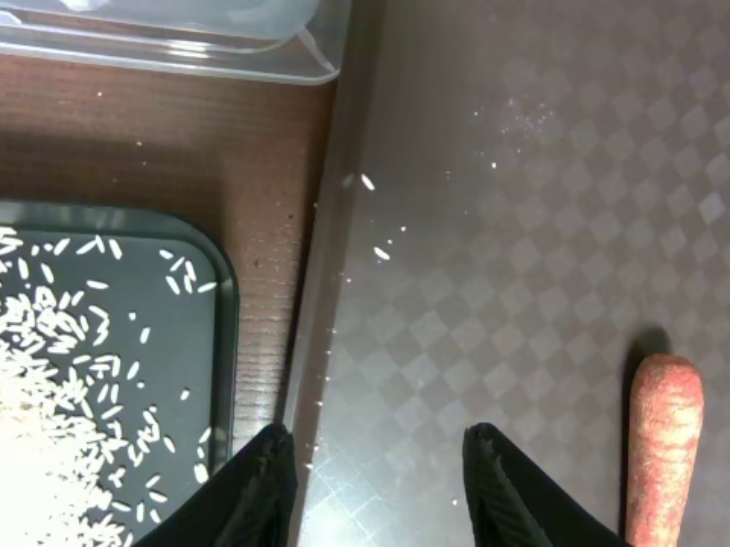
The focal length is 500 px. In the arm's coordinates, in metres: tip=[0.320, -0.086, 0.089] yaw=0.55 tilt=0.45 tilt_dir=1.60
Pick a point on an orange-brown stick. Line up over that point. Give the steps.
Orange-brown stick: pixel (666, 386)
Spot straight below the gripper: (313, 346)
Gap right in the image ≈ 0.145 m
Gap up in the image ≈ -0.020 m
Image right, in the arm's axes = (cos(yaw), sin(yaw)) = (cos(0.55), sin(0.55)) = (0.853, 0.523)
Image up, in the arm's axes = (-sin(yaw), cos(yaw)) = (-0.523, 0.853)
Move = gap right · image right + gap up · image up = 0.145 · (0.853, 0.523) + (-0.020) · (-0.523, 0.853) = (0.134, 0.059) m
New position = tip + move = (0.320, -0.086) + (0.134, 0.059) = (0.454, -0.027) m
Distance to move = √(0.134² + 0.059²) = 0.146 m
Already lined up (within 0.02 m)? 0.146 ≥ 0.02, so no
